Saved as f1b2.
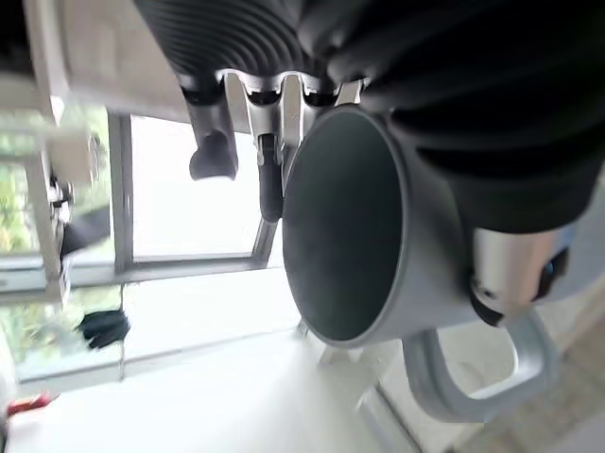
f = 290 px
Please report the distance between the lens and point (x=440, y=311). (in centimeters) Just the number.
9.0
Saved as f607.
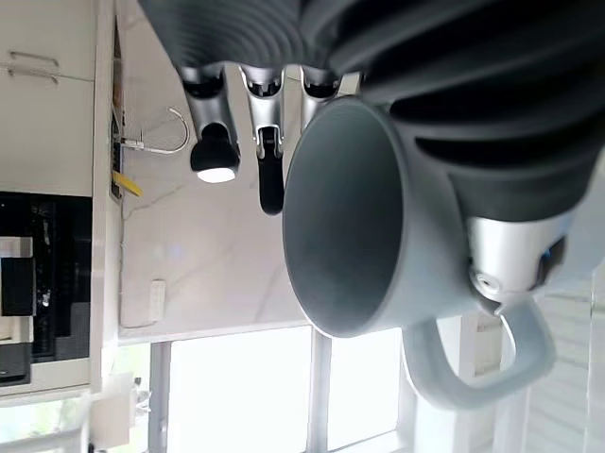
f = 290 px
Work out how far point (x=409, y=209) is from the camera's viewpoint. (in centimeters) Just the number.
7.4
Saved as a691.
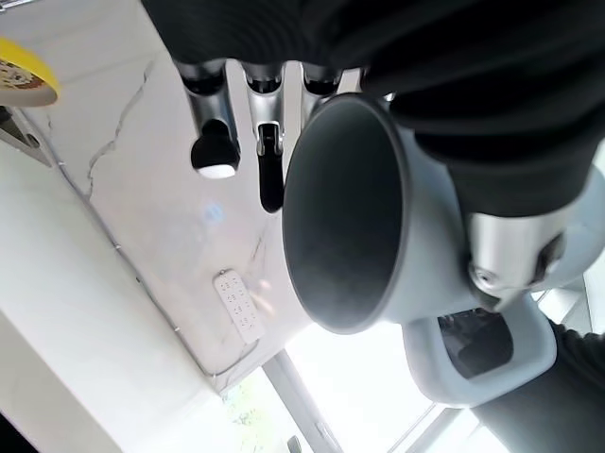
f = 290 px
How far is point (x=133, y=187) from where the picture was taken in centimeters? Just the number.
65.9
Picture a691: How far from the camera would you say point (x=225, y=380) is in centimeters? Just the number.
73.9
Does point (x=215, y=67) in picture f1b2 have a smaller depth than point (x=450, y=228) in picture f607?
nope
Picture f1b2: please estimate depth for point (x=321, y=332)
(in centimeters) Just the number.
11.9
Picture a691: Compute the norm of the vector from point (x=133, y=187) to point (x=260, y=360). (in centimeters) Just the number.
51.6
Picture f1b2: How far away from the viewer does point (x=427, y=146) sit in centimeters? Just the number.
5.8
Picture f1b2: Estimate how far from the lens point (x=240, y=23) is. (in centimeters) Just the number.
8.5
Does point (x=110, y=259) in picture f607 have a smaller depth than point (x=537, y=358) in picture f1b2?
nope
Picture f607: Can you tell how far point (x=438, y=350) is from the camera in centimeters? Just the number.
9.5
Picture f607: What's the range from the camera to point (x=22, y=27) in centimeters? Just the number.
88.4
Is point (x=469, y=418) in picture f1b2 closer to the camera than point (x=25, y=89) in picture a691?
yep
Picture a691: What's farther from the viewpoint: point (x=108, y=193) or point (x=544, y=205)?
point (x=108, y=193)
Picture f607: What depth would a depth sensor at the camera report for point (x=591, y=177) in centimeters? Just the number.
5.8
